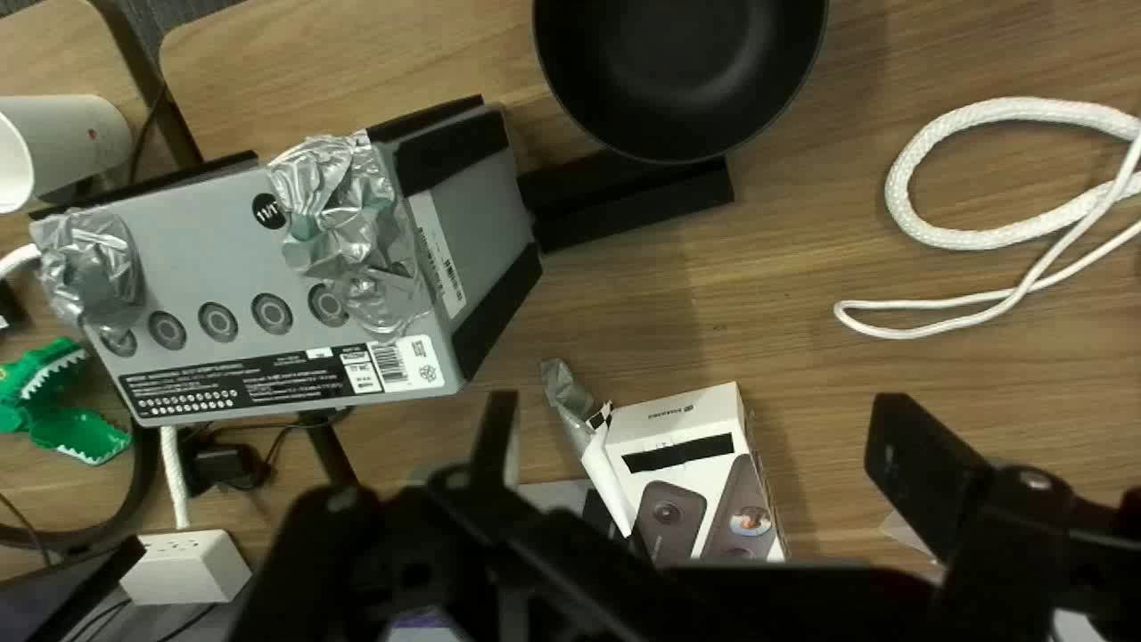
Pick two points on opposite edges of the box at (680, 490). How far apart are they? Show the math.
Physical size ≈ 13.0 cm
Edges: (611, 511), (760, 466)
Size in the image = sqrt((760 - 611)^2 + (511 - 466)^2) = 156 px
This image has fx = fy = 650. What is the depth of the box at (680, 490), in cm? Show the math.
Depth = focal length * physical size / size in the image = 650 * 13.0 / 156 = 54.2 cm
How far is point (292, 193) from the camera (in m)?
0.31
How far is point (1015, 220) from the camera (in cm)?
46.1
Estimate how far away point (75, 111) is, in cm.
51.0
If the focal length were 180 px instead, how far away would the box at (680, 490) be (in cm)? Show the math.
Depth = focal length * physical size / size in the image = 180 * 13.0 / 156 = 15.0 cm
